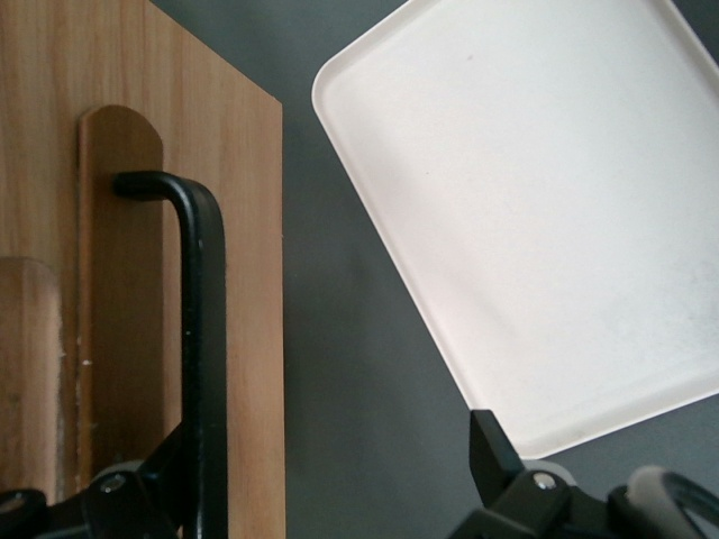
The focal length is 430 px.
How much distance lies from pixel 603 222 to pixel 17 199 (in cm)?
35.0

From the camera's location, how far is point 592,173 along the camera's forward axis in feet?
1.088

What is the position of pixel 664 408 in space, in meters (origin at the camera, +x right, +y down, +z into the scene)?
(0.221, 0.102, 0.316)

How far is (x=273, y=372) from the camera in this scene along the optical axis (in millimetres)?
213

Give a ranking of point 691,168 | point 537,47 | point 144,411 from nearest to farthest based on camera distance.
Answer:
1. point 144,411
2. point 691,168
3. point 537,47

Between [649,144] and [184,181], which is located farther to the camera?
[649,144]

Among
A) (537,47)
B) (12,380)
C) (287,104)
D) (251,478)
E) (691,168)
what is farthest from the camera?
(287,104)

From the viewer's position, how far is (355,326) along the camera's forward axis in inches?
15.68

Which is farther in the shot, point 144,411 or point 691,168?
point 691,168

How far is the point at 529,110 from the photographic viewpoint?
1.134ft

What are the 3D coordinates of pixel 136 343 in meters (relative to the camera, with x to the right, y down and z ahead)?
(-0.073, 0.024, 0.138)

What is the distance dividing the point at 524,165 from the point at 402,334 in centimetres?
17.4

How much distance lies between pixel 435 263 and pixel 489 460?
267 millimetres

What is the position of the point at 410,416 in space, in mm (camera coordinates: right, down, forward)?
(41, 129, 382)

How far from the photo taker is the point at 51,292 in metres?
0.119

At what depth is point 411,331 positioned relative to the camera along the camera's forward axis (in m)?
0.381

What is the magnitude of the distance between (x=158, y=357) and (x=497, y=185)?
292mm

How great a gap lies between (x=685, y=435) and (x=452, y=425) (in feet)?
0.558

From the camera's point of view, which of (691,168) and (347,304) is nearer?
(691,168)

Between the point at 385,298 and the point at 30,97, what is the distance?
300mm

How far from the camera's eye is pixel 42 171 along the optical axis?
0.120 m

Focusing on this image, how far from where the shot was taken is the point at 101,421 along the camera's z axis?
0.124m

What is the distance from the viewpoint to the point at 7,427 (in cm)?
11.4
